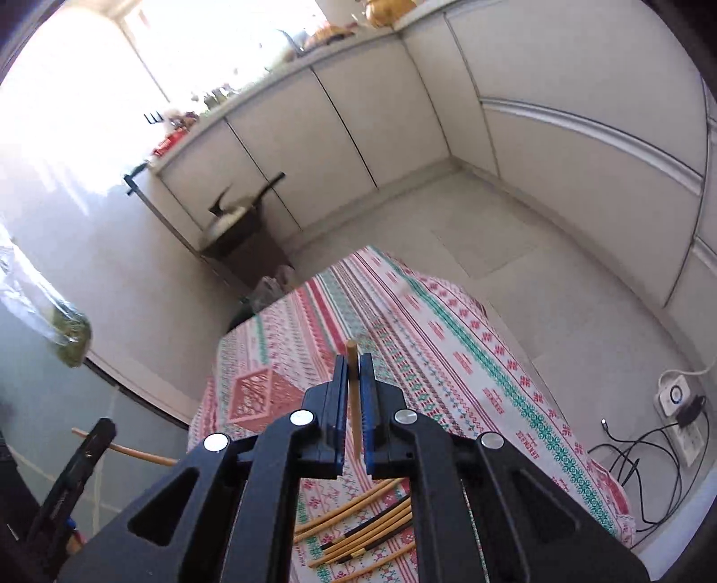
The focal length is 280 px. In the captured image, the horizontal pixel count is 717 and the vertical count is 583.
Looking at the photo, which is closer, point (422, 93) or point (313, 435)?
point (313, 435)

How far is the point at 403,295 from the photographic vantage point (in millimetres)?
456

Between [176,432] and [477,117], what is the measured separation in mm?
1262

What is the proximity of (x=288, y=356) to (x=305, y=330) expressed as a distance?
0.191 feet

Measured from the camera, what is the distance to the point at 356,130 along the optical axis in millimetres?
1003

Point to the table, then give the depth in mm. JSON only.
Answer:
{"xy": [448, 332], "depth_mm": 376}

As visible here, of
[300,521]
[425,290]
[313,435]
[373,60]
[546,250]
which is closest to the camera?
[313,435]

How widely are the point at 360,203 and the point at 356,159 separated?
0.22 meters

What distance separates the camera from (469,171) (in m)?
1.13

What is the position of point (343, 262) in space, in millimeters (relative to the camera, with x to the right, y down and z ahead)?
(-22, -74, 602)

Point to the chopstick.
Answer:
[353,404]

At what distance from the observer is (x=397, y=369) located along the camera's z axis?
1.234ft

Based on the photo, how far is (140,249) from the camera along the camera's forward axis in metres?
0.72

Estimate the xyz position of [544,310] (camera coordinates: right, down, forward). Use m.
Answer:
(0.474, 0.033, 0.568)

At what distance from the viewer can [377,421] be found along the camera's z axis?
78mm

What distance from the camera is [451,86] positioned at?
730mm

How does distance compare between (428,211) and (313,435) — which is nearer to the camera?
(313,435)

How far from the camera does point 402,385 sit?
35.5 centimetres

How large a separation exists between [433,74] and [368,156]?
467 millimetres
